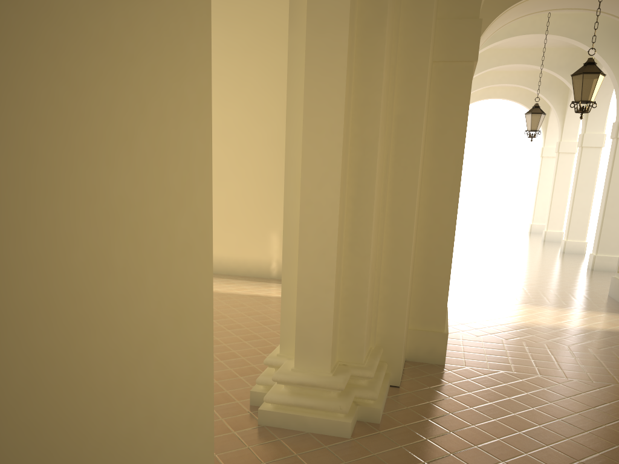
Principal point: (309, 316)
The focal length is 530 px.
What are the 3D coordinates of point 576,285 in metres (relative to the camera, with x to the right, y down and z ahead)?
(6.34, -0.74, 12.58)

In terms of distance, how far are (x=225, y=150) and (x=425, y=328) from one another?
269 inches

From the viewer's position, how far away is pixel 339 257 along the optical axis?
4.79 meters

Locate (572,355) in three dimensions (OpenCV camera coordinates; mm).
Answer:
(3658, 544, 7357)

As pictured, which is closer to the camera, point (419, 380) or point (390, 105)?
point (390, 105)

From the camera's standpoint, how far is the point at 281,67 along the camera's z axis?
1073 centimetres

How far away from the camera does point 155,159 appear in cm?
48

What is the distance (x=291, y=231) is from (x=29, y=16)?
4774mm

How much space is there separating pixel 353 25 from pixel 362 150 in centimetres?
99

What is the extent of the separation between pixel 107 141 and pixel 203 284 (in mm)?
224

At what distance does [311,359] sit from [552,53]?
17.2 meters

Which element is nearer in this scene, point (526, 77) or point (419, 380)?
point (419, 380)

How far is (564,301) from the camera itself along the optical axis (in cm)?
1081

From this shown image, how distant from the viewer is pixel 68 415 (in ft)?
1.31

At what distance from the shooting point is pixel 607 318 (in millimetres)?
9554

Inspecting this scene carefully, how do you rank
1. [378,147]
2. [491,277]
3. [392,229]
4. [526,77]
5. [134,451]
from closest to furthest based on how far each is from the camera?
[134,451] < [378,147] < [392,229] < [491,277] < [526,77]

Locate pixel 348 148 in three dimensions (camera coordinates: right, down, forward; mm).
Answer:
(345, -1490, 4691)

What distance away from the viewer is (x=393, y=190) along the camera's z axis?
216 inches

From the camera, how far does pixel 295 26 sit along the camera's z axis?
461 cm

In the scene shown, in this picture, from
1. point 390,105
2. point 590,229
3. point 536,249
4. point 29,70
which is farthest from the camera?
point 590,229

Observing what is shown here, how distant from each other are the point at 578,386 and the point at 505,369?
85 centimetres

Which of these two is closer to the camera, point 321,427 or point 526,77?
point 321,427

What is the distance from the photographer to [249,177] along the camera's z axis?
1144cm
